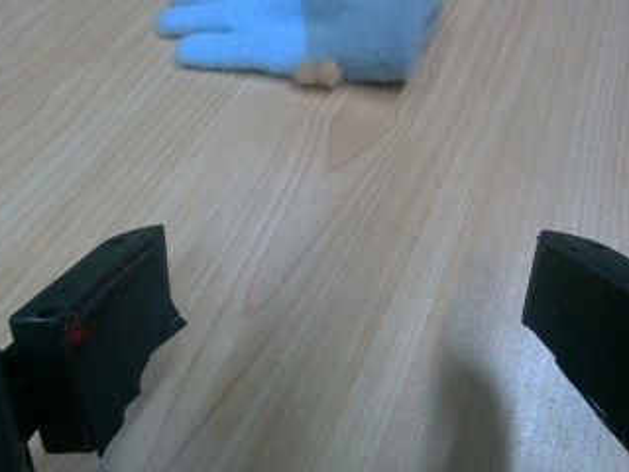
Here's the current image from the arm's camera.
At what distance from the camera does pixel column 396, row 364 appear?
113 mm
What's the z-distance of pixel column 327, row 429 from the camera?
105 mm
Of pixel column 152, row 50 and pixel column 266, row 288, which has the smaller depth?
pixel column 266, row 288
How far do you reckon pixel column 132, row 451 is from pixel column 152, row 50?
171 mm
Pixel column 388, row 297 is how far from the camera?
123 mm
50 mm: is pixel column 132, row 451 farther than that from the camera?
yep
